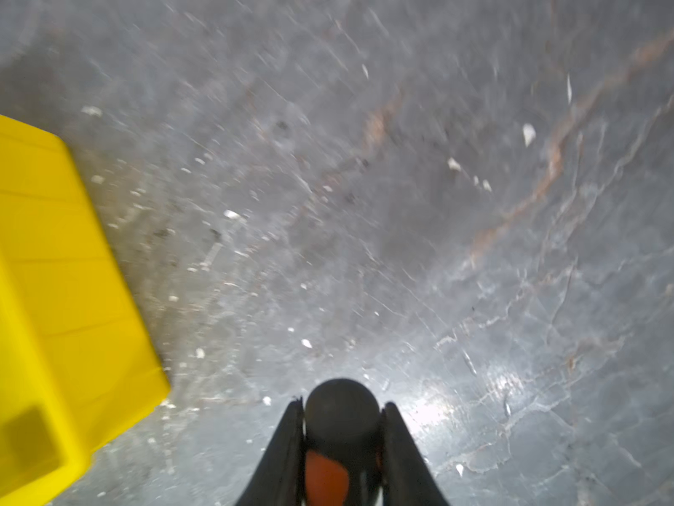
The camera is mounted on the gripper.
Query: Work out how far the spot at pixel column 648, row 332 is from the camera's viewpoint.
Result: 161mm
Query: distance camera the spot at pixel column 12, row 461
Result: 247mm
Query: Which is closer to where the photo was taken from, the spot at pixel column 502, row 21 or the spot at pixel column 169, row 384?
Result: the spot at pixel column 502, row 21
